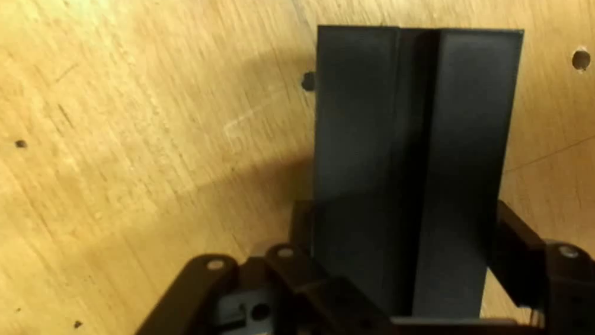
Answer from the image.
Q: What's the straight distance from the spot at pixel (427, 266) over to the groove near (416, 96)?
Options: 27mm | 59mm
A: 59mm
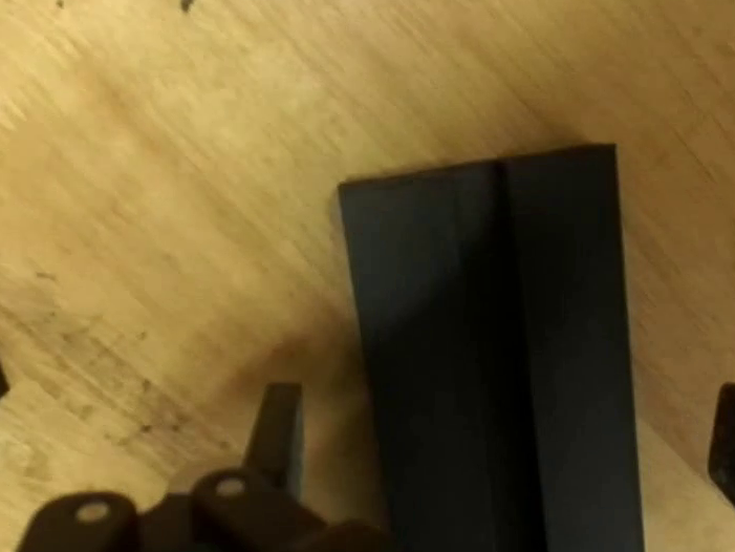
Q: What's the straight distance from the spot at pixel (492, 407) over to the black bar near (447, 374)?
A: 15mm
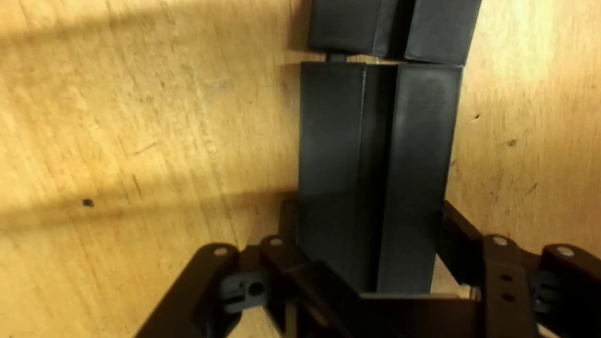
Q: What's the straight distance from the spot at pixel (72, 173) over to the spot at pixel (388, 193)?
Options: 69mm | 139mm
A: 139mm
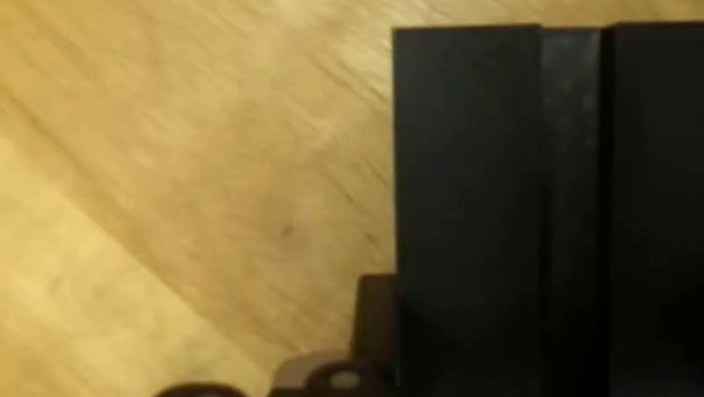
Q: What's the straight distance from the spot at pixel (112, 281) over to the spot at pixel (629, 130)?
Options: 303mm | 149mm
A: 149mm
